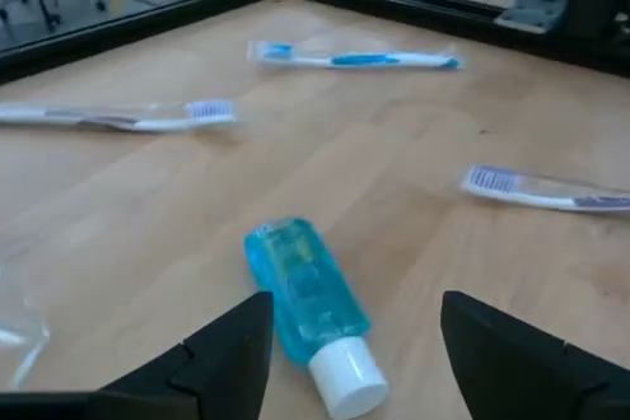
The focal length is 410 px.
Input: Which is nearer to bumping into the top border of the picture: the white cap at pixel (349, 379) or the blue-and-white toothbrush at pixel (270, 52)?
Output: the blue-and-white toothbrush
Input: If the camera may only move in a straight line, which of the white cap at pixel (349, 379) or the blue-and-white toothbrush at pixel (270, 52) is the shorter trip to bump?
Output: the white cap
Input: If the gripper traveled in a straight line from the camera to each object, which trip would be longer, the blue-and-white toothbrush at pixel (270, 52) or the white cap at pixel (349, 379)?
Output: the blue-and-white toothbrush
